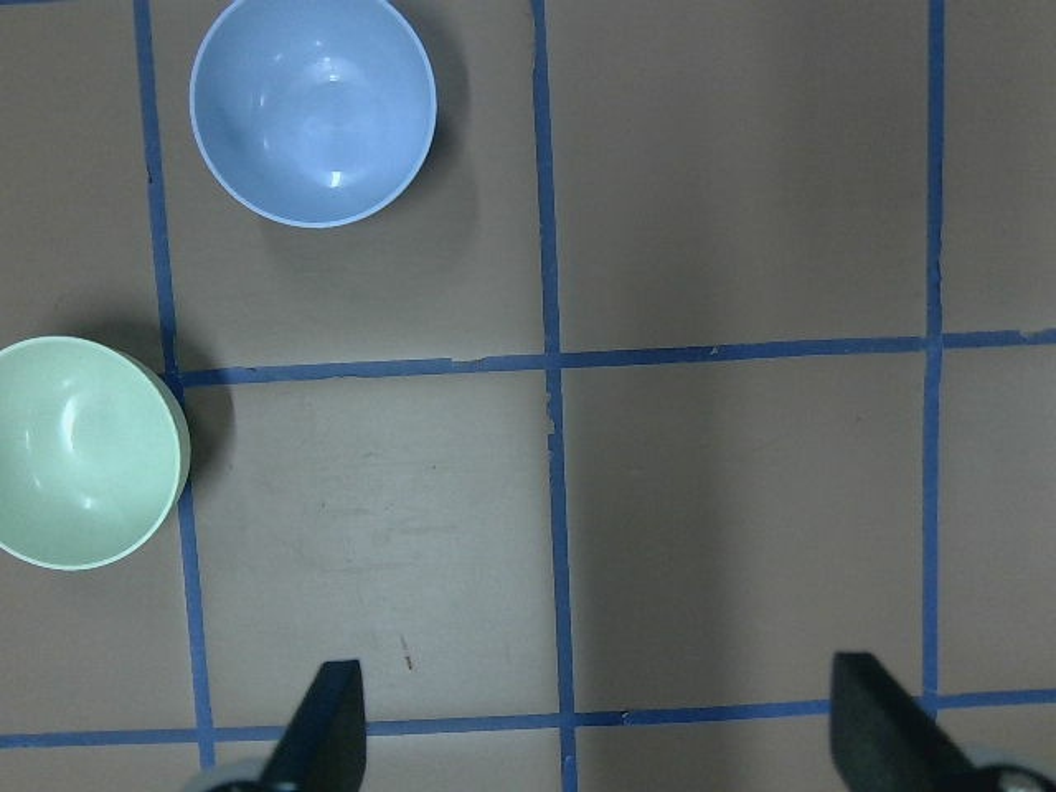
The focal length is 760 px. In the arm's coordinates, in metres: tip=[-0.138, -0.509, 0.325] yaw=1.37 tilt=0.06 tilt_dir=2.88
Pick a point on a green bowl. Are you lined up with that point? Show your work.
Green bowl: pixel (93, 429)
Going straight down, the gripper lands at: (554, 459)
Error right in the image ≈ -0.292 m
Error up in the image ≈ 0.026 m
Image right, in the arm's axes = (cos(yaw), sin(yaw)) = (cos(1.37), sin(1.37)) = (0.199, 0.980)
Image up, in the arm's axes = (-sin(yaw), cos(yaw)) = (-0.980, 0.199)
Move = error right × image right + error up × image up = -0.292 × (0.199, 0.980) + 0.026 × (-0.980, 0.199) = (-0.084, -0.281) m
Target = tip + move = (-0.138, -0.509) + (-0.084, -0.281) = (-0.222, -0.790) m
Length of the move = √((-0.084)² + (-0.281)²) = 0.293 m
Lined up (within 0.02 m)? 0.293 ≥ 0.02, so no
